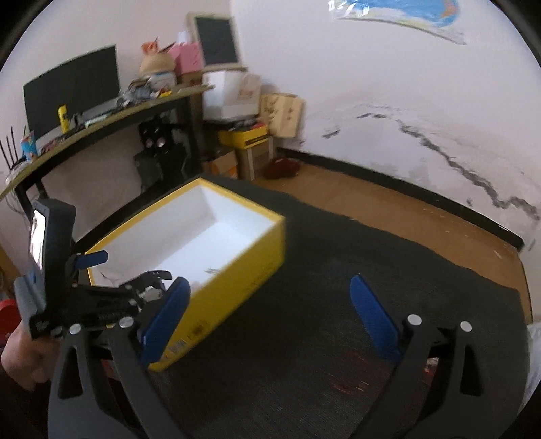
When point (402,228) and point (134,260) are compared by distance to the camera, the closer is point (134,260).
Point (333,130) has a depth from the camera of 1.422 m.
The 3D distance between point (271,184) and point (402,228) comes to 0.954 m.
Measured in 3D, the distance from point (434,163) to point (335,293) is 1.373 m.
The distance from point (186,264) to point (333,130) is 1.446 m.
Between point (434,163) and point (335,293), the lens is nearest to point (335,293).
